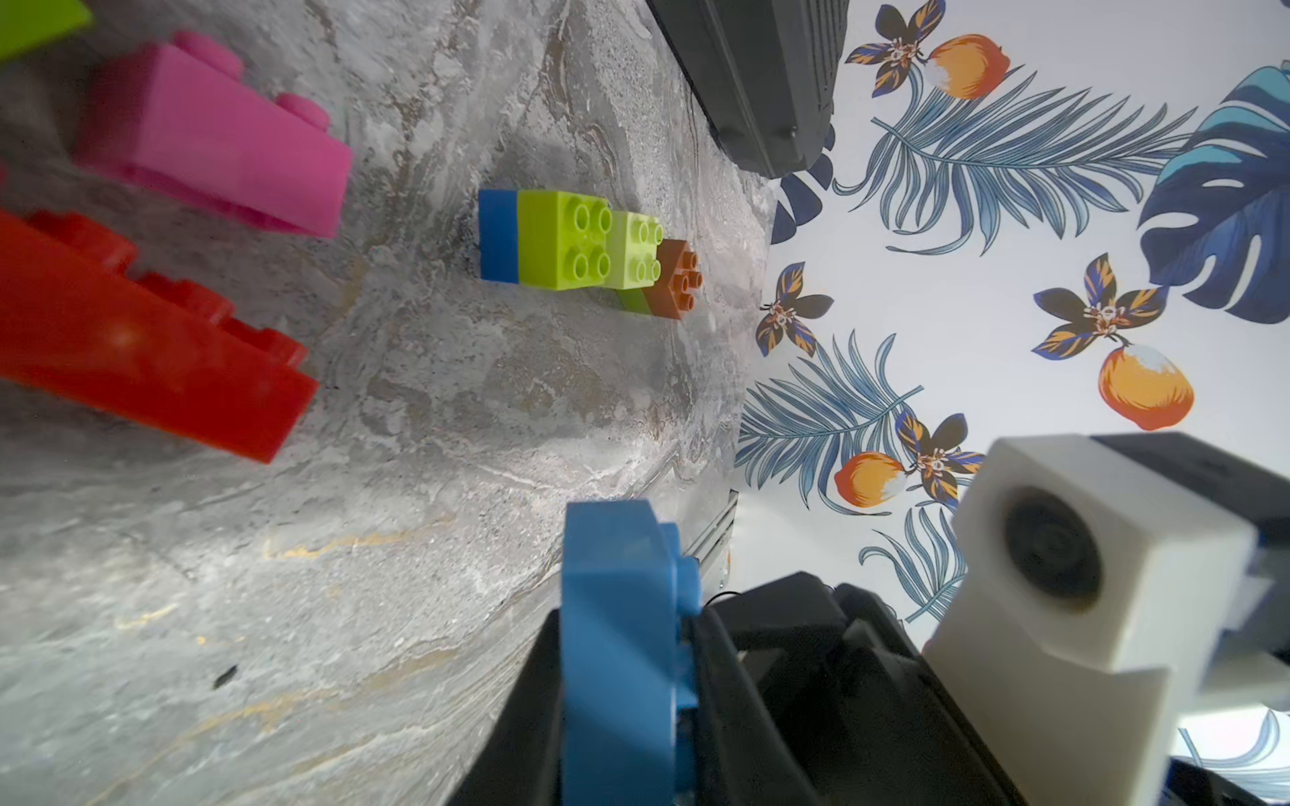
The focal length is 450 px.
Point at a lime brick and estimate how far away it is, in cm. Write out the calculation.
Position in the image: (566, 222)
Opposite edges: (519, 240), (606, 240)
Size in pixels = 606 − 519 = 87 px
Real size ≈ 3.3 cm
Distance = focal length × real size / size in pixels = 450 × 3.3 / 87 = 17.1 cm
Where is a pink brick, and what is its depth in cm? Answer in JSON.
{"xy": [181, 132], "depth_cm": 7.5}
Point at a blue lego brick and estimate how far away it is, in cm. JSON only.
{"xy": [499, 203], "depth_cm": 16.5}
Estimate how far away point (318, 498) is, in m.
0.138
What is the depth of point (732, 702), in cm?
6.8
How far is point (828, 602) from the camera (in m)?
0.166
